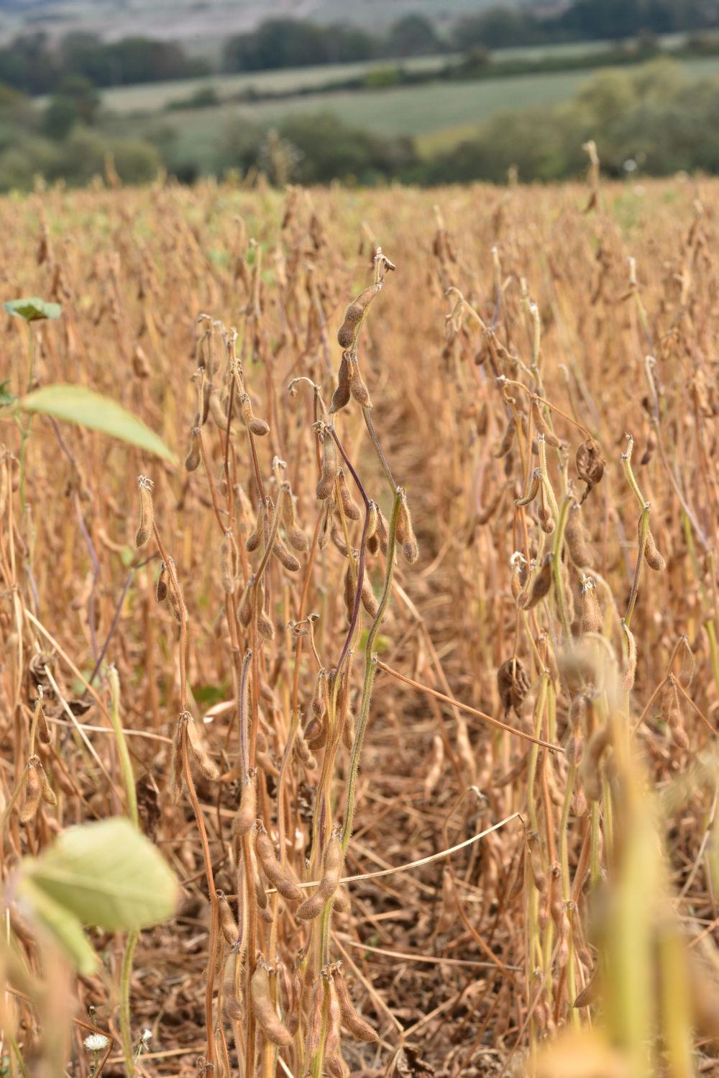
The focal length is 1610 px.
width of the fuzzy brown pod at (325, 882) in scene: 0.009 m
width (the dry plant stem at (370, 678)): 0.005 m
the fuzzy brown pod at (325, 882) longest visible dimension: 0.045 m
the fuzzy brown pod at (325, 882) camera range: 0.802 m
